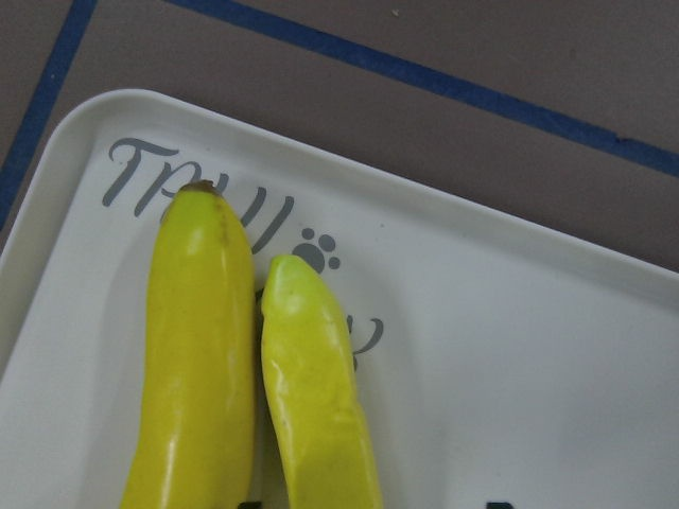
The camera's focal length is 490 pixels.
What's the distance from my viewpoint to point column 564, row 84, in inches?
8.3

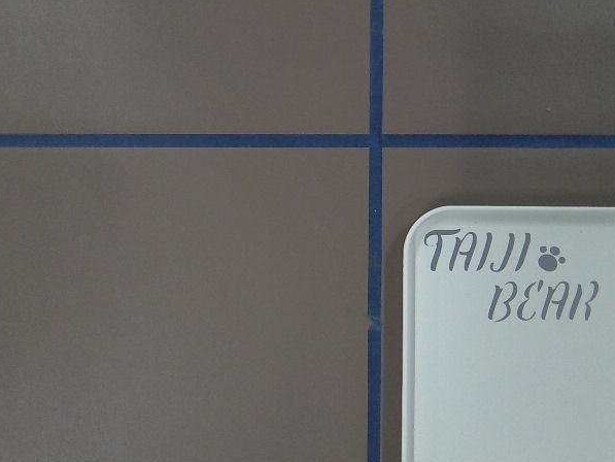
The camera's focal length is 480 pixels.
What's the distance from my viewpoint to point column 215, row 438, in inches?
14.3

